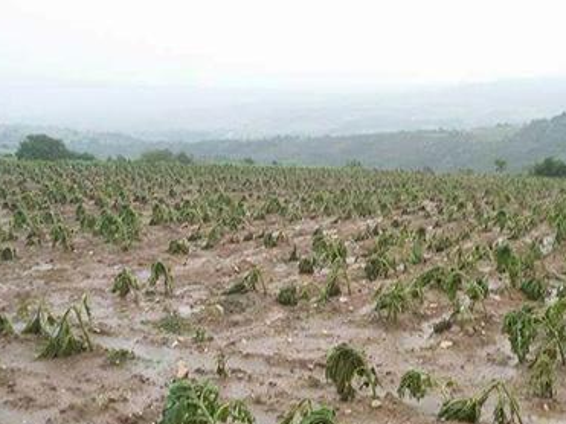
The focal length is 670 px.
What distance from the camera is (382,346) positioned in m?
8.54

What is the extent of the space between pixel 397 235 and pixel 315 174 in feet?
84.0

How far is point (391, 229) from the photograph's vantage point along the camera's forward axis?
1845cm

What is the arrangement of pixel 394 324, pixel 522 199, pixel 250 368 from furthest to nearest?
pixel 522 199 → pixel 394 324 → pixel 250 368

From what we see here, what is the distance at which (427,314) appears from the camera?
32.1 feet

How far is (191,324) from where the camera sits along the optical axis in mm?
9625

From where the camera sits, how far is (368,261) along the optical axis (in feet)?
40.4

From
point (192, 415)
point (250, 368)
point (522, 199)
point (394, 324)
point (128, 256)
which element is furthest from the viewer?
point (522, 199)

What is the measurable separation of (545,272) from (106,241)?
9.95m

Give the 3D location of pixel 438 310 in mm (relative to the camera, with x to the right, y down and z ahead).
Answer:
(2367, 1502, 10004)

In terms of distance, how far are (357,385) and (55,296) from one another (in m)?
6.06

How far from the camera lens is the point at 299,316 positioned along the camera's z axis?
32.5 feet

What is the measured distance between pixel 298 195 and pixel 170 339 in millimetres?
19453

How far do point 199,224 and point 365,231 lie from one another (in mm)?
4554

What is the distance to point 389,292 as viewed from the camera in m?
9.51

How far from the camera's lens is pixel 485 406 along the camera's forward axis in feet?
21.9

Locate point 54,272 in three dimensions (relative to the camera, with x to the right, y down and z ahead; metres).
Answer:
(-4.20, 1.12, 13.06)

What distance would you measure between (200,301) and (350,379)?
178 inches

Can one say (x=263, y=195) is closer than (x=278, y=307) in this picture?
No

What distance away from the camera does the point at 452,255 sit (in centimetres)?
1332

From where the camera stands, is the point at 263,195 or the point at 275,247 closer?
the point at 275,247

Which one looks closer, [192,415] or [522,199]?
[192,415]

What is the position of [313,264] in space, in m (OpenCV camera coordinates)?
(0.60, 1.02, 13.04)
